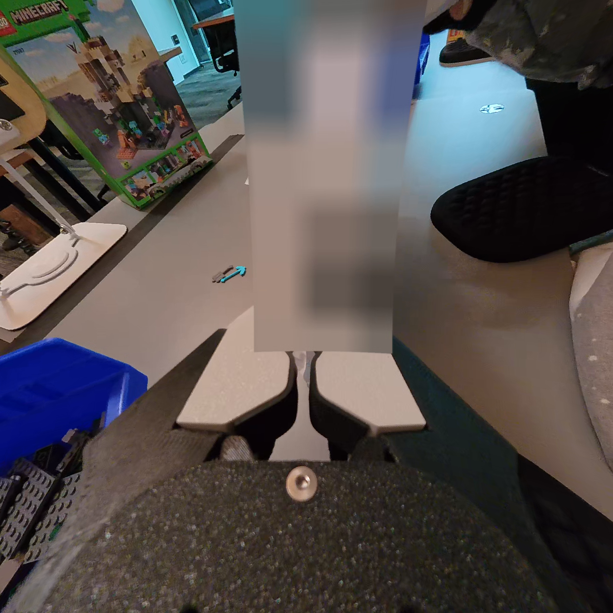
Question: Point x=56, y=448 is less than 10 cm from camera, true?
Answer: Nope.

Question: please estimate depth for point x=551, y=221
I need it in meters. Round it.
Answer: Approx. 0.25 m.

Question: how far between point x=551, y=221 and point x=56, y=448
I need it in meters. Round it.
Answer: Approx. 0.51 m.

